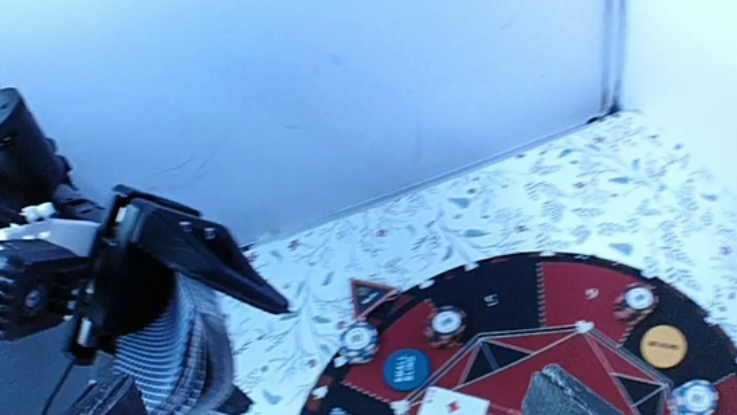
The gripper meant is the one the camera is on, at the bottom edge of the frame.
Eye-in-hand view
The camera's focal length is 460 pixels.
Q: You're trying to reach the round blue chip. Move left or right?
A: Right
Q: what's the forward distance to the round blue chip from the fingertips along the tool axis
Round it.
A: 25 cm
